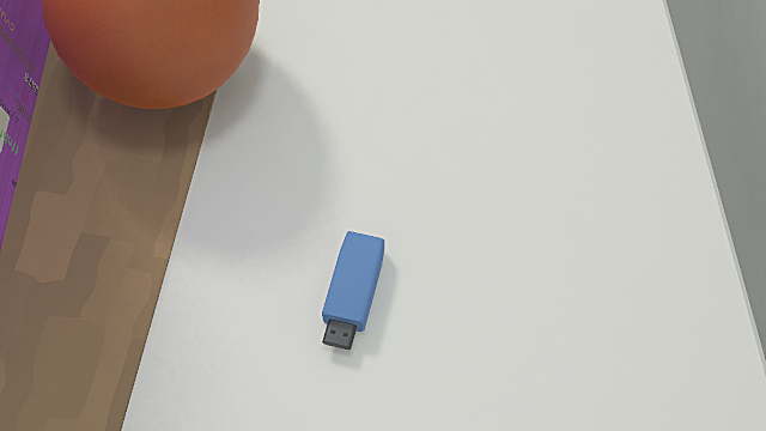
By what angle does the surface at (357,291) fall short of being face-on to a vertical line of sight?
0°.
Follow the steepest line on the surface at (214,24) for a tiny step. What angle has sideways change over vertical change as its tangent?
26°.
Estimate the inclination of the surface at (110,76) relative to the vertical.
10°.
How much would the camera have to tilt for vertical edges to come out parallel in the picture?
62°.
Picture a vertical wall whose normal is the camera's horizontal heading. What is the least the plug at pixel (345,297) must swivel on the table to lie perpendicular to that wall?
14°.
